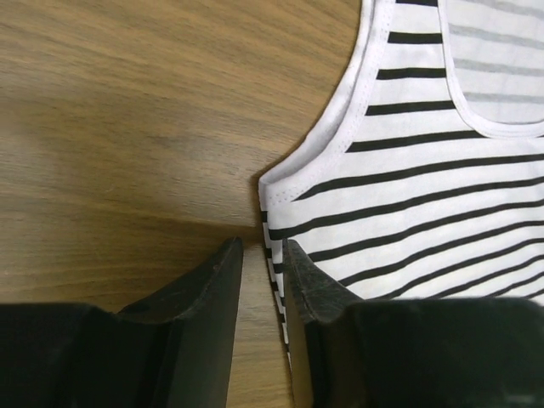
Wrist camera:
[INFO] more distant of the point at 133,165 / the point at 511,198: point at 511,198
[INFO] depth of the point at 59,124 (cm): 11.3
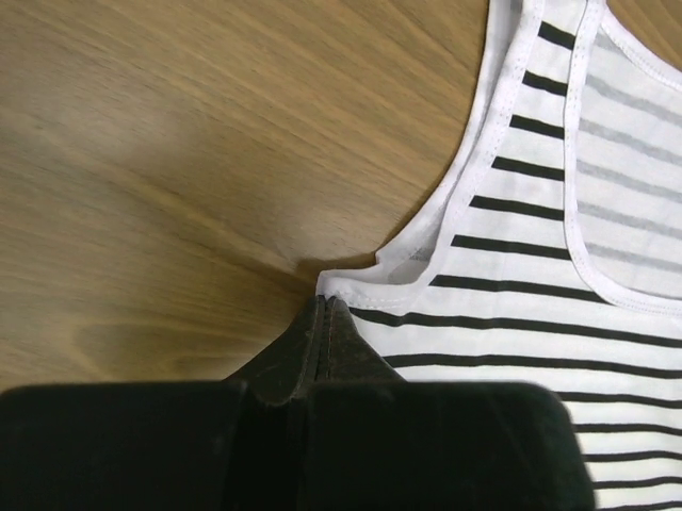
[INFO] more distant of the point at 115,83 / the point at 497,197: point at 497,197
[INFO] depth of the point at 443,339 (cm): 18.7
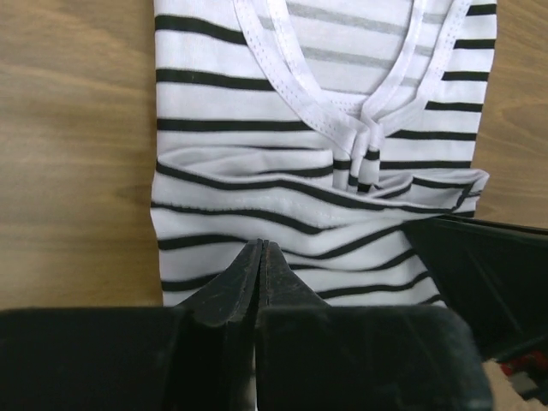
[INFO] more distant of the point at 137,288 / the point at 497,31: point at 497,31
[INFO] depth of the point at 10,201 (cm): 12.5
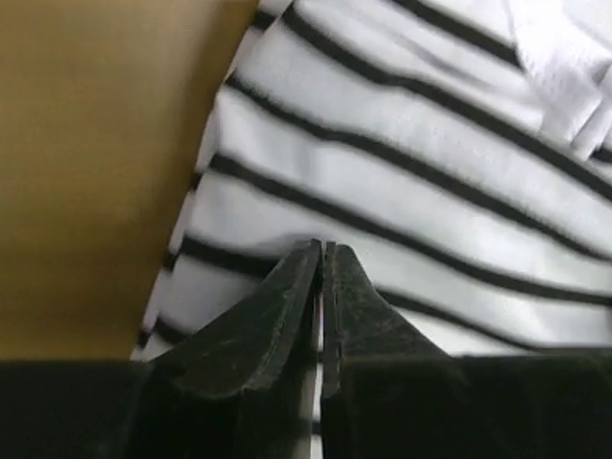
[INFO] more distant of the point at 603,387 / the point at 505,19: point at 505,19
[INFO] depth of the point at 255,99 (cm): 13.4
